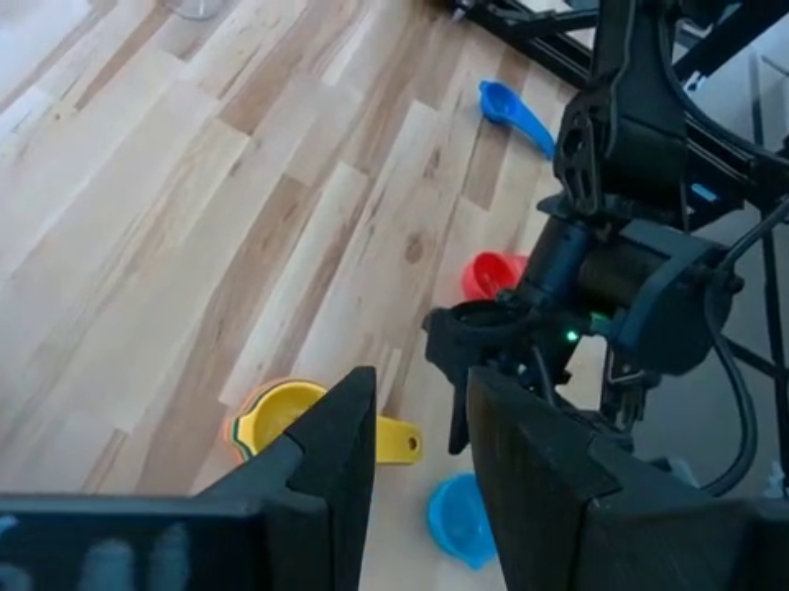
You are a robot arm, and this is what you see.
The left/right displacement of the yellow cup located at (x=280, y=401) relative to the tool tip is 0.082 metres left.
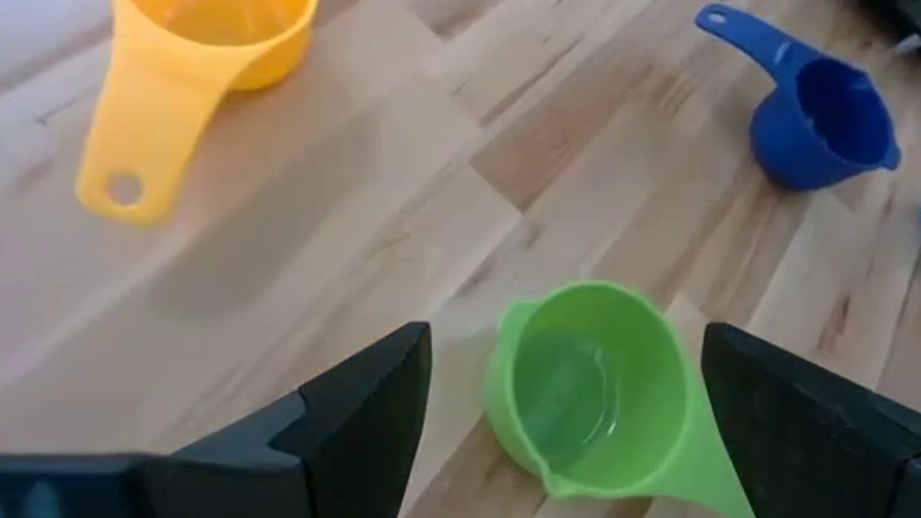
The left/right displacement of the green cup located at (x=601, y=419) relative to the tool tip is 0.025 metres right.
